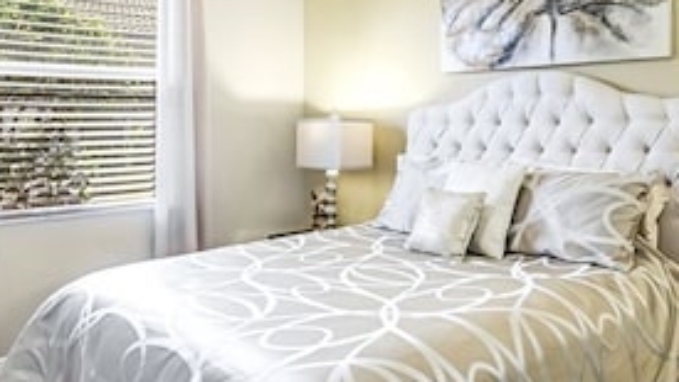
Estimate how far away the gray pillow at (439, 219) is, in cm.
262.5
